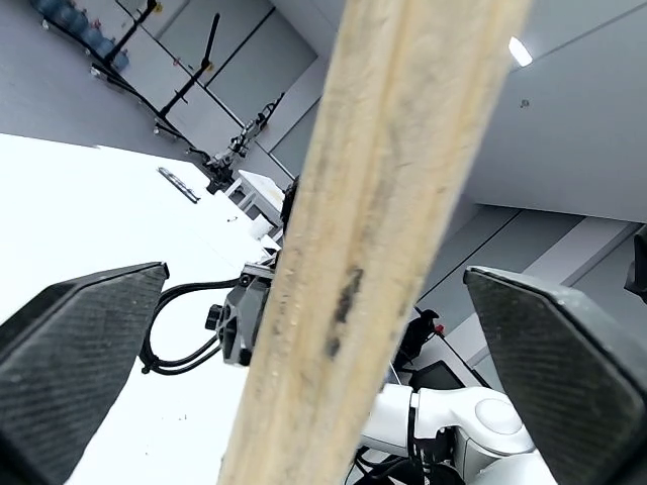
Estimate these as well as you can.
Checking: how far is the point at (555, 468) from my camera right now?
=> 7.4 cm
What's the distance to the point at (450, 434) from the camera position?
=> 32.6 cm
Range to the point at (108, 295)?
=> 6.7 cm
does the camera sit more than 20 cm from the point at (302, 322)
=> Nope
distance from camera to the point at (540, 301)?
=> 7.1 cm
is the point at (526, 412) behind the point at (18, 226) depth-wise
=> Nope
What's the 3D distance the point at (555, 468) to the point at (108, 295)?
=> 11.2 cm
